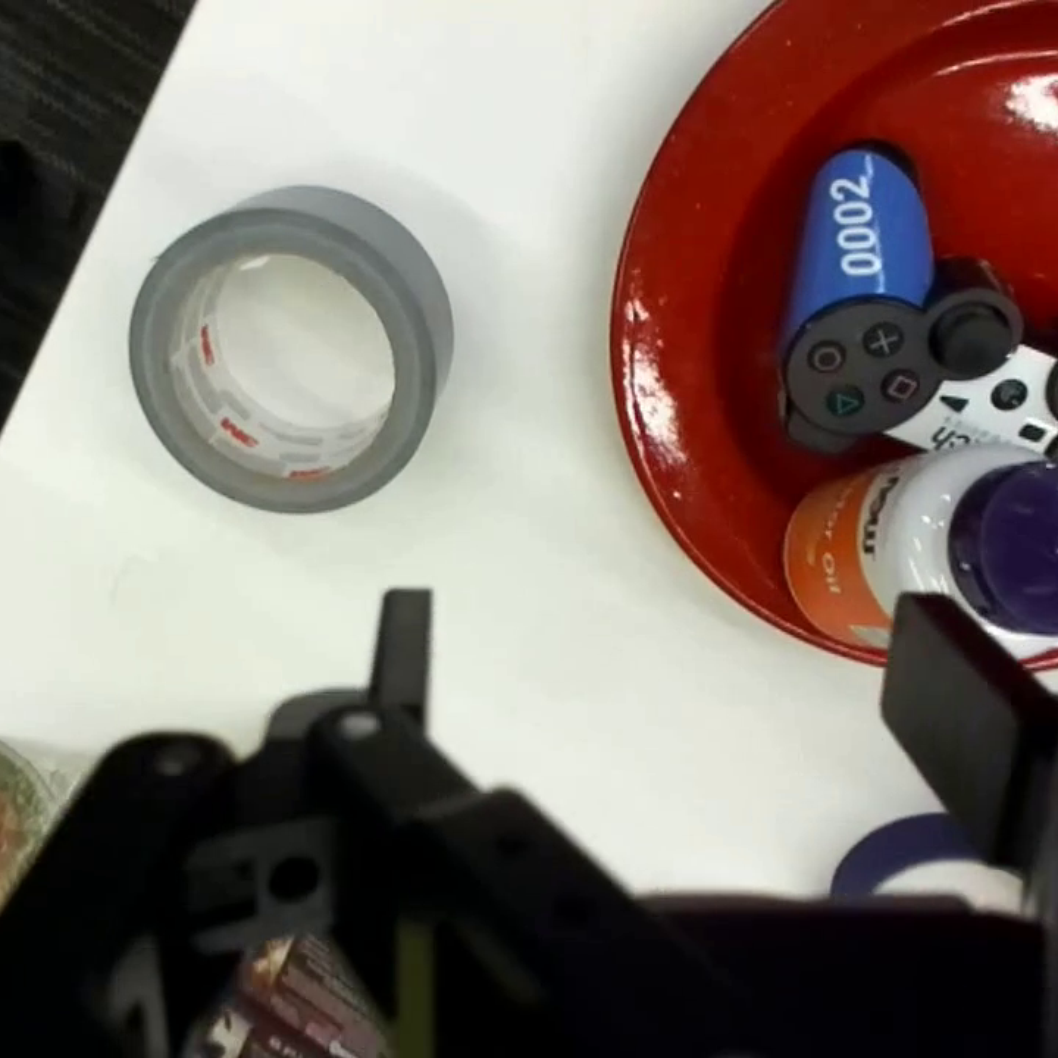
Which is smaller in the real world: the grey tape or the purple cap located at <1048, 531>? the purple cap
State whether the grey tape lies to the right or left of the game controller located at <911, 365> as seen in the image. left
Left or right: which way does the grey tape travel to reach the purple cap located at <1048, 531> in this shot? right
